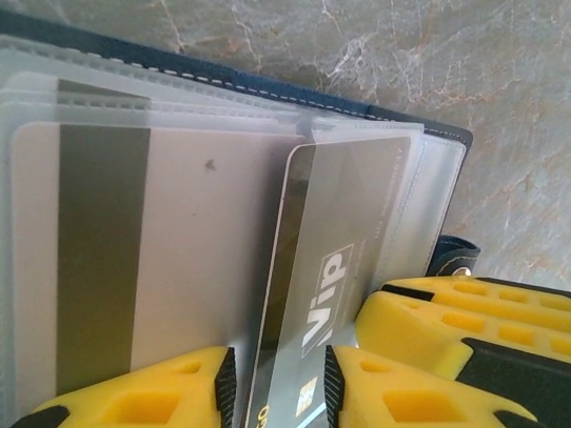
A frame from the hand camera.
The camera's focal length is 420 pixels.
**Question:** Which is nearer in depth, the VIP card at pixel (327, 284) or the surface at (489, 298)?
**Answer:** the VIP card at pixel (327, 284)

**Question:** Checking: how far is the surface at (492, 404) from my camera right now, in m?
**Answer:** 0.065 meters

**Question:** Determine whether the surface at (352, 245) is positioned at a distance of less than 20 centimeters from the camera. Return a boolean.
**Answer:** true

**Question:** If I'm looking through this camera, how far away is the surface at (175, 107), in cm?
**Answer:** 6.5 centimeters

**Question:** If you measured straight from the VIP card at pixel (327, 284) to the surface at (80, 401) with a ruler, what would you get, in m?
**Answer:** 0.062 meters

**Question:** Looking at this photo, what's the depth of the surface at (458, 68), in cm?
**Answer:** 13.7 centimeters

